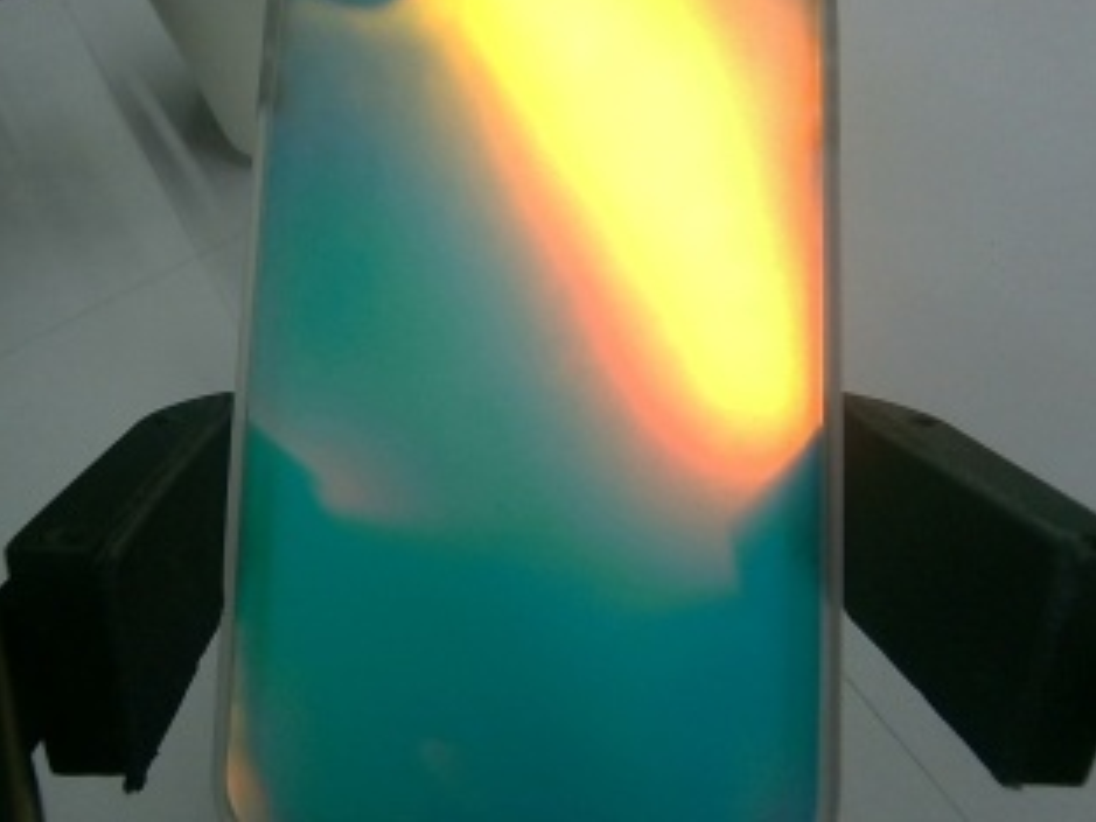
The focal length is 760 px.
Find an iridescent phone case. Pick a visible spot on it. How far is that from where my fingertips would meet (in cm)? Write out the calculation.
Where the fingertips would meet: at (517, 445), depth ≈ 11.2 cm
Iridescent phone case: at (526, 645), depth ≈ 7.9 cm
Forward = object depth − fingertip depth = 7.9 − 11.2 = -3.3 cm
Right of the fingertips ≈ -0.2 cm
Down from the fingertips ≈ 1.9 cm
Straight-line distance = √(forward² + right² + down²) = √((-3.3)² + (-0.2)² + 1.9²) = 3.8 cm
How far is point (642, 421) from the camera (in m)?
0.082
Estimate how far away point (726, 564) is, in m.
0.080
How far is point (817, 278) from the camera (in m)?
0.085
